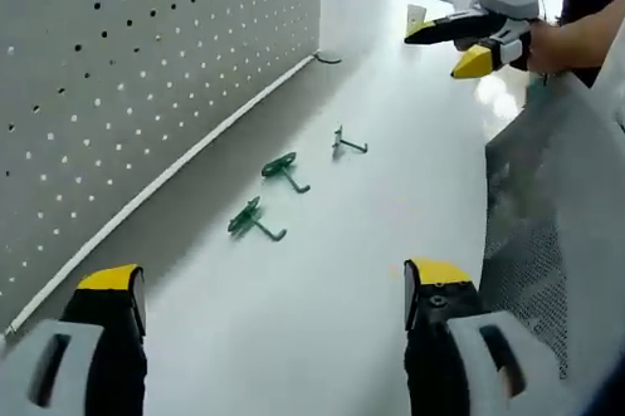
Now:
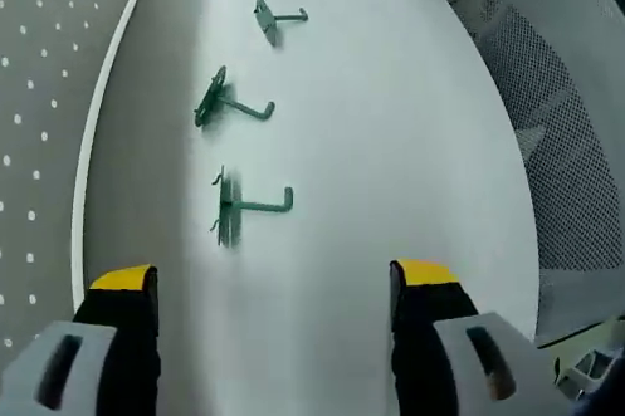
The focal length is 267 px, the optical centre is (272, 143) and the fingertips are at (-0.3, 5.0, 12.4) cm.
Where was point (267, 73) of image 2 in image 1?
[319, 172]
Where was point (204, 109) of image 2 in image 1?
[270, 168]
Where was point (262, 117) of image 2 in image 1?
[298, 191]
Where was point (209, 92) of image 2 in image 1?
[278, 160]
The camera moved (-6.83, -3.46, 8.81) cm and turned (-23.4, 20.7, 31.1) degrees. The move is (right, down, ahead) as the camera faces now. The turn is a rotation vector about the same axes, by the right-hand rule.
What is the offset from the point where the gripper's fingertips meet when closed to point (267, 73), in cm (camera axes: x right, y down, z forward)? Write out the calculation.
Same point in image 1: (319, 172)
Lens distortion: small
Corrected for the turn = (319, 172) rotated by (23.4, -20.7, -31.1) degrees = (203, 61)
Shift in x = 203 − 267 = -64 px
Pixels from centre = 203 − 272 = -69 px
Depth = (focal length × move right − pixels from centre × move ahead) ÷ shift = (267 × (-6.83) − (-69) × 8.81) ÷ (-64) = (-1823.61 − (-607.89)) ÷ (-64) = -1215.72 ÷ (-64) = 19.0 cm
Right of the camera ≈ -0.4 cm
Down from the camera ≈ -5.1 cm
Offset = (right, down, depth) − fingertips = (-0.4, -5.1, 19.0) − (-0.3, 5.0, 12.4) = (-0.1, -10.1, 6.6) cm
Is that point where the fingertips would close? no
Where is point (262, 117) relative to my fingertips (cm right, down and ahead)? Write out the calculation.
Same point in image 1: (298, 191)
Lens distortion: small
Corrected for the turn = (298, 191) rotated by (23.4, -20.7, -31.1) degrees = (195, 90)
Shift in x = 195 − 262 = -67 px
Pixels from centre = 195 − 272 = -77 px
Depth = (focal length × move right − pixels from centre × move ahead) ÷ shift = (267 × (-6.83) − (-77) × 8.81) ÷ (-67) = (-1823.61 − (-678.37)) ÷ (-67) = -1145.24 ÷ (-67) = 17.1 cm
Right of the camera = (x − centre x) × depth ÷ focal length = (262 − 272) × 17.1 ÷ 267 = -0.6 cm
Down from the camera = (y − centre y) × depth ÷ focal length = (117 − 143) × 17.1 ÷ 267 = -1.7 cm
Offset = (right, down, depth) − fingertips = (-0.6, -1.7, 17.1) − (-0.3, 5.0, 12.4) = (-0.3, -6.7, 4.7) cm
Is that point where the fingertips would close? no
